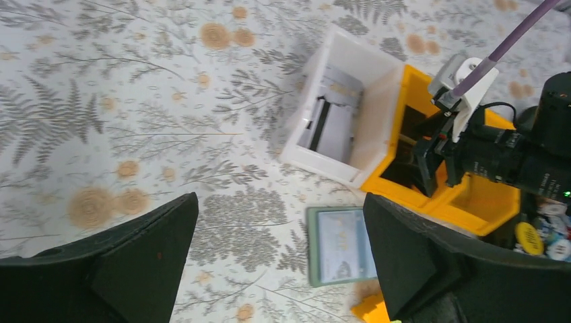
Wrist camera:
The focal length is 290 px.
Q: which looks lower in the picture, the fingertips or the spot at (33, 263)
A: The spot at (33, 263)
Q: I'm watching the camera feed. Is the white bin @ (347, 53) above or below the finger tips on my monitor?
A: Above
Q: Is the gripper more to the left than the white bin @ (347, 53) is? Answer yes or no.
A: Yes
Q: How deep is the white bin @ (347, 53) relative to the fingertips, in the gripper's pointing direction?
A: Approx. 293 mm
